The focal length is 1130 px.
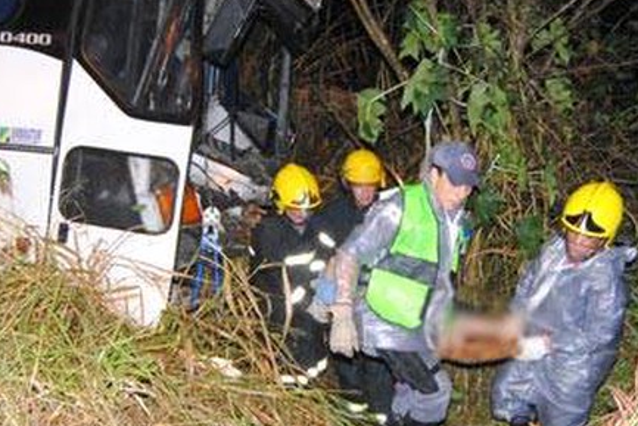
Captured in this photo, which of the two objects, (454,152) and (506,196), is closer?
(454,152)

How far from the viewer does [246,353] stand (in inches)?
216

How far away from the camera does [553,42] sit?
7.10 metres

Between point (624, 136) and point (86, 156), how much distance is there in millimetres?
3705

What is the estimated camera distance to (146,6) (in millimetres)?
5771

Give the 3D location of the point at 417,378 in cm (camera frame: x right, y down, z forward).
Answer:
(46, 77, 524)

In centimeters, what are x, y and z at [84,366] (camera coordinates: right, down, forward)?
(-98, 64, 474)

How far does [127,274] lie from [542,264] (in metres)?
2.02

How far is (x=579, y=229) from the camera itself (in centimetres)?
508

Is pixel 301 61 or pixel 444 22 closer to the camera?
pixel 444 22

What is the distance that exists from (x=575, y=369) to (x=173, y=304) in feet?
6.46

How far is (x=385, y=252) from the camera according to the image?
5.09 meters

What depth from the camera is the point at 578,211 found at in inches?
201

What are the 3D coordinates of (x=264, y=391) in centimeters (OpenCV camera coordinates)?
(-26, 84, 533)

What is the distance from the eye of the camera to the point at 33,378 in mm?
4429

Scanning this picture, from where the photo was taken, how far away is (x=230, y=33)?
616 centimetres

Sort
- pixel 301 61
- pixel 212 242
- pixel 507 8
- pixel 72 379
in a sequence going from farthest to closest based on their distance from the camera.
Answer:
pixel 301 61 → pixel 507 8 → pixel 212 242 → pixel 72 379

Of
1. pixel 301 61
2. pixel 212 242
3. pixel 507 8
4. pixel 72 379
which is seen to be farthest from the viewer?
pixel 301 61

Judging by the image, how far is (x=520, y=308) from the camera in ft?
18.1

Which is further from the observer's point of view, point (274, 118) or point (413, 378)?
point (274, 118)

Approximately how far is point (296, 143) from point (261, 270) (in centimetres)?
289

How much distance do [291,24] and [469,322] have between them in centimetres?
281

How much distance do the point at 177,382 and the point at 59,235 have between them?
3.62 feet
